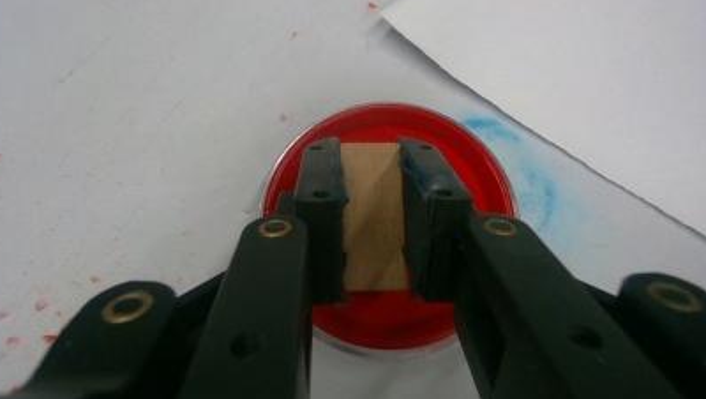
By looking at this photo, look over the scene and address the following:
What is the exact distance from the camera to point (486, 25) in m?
0.15

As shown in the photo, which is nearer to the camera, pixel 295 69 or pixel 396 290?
pixel 396 290

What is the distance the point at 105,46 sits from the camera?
15.1 cm

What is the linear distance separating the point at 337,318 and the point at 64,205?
10.6 cm

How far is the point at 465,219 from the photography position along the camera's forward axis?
8.1 centimetres

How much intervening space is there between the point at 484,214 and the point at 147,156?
0.388 feet

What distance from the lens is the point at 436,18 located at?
0.15 m

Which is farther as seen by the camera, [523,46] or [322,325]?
[523,46]

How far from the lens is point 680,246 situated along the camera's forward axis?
0.408ft

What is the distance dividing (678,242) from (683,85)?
0.06 meters

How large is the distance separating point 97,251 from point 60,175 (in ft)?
0.11

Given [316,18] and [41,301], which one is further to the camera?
[316,18]

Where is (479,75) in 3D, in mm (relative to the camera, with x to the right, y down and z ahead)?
(47, -46, 142)

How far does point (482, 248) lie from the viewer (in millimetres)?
72

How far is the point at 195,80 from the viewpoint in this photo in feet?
0.48

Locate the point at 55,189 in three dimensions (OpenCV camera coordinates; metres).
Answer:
(-0.107, -0.003, 0.134)

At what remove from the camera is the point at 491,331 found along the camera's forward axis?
73mm

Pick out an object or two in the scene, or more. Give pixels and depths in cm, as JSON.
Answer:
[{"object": "small wooden block", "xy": [373, 216], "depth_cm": 9.9}]
